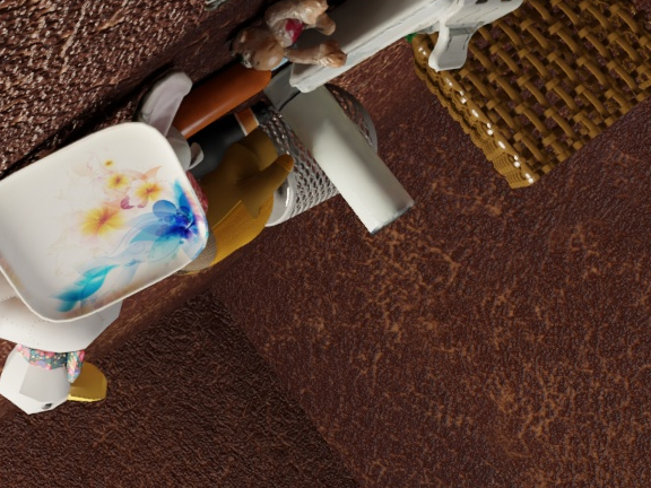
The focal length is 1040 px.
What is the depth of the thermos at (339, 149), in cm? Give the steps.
Edges: (283, 70), (396, 219)
True size across the line of sight ≈ 23.1 cm
Apparent size = √((396 − 283)² + (219 − 70)²) = 187 px
Distance from the camera = focal length × true size ÷ apparent size = 1040 × 23.1 ÷ 187 = 128.5 cm
